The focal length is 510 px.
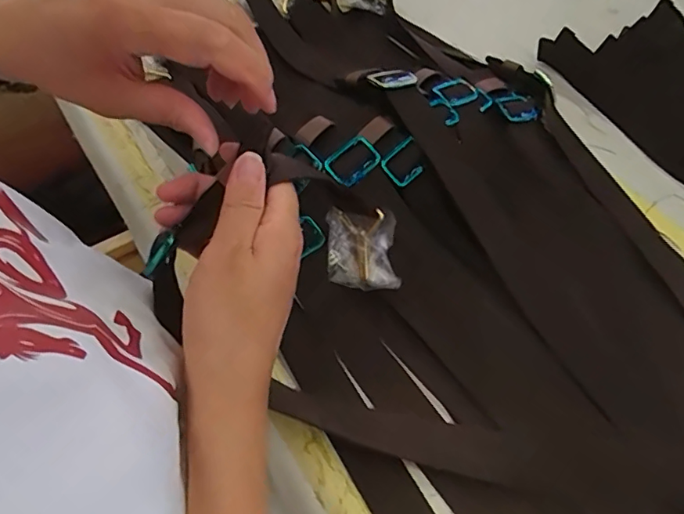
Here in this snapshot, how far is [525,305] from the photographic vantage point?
1.353 ft

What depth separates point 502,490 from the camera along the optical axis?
32.8cm

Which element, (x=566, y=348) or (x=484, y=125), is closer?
(x=566, y=348)

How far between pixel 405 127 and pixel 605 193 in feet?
0.681

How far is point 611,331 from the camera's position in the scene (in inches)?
15.74

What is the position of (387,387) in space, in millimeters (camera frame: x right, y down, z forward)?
(33, 95, 374)

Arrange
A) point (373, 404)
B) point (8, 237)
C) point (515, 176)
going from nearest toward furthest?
point (8, 237), point (373, 404), point (515, 176)

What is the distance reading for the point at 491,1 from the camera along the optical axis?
82.0 centimetres

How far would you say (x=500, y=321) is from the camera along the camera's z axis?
15.93 inches

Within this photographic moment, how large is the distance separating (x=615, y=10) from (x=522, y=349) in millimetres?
563

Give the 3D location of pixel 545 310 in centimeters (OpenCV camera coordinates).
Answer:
(16.3, 4.3, 40.9)

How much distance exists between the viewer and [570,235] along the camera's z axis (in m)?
0.448

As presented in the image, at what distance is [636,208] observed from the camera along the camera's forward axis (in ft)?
1.610

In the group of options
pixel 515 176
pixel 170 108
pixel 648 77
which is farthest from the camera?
pixel 648 77

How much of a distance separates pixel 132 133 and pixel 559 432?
465 mm

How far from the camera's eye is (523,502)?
32.4 centimetres

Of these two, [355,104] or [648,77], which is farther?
[648,77]

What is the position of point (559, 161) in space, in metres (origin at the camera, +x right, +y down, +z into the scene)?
(0.219, -0.096, 0.518)

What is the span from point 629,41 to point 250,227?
1.826 feet

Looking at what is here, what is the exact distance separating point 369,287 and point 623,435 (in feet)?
0.667

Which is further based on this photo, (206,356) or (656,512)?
(656,512)

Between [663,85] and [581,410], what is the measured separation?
399 mm

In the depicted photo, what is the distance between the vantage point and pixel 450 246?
436 millimetres
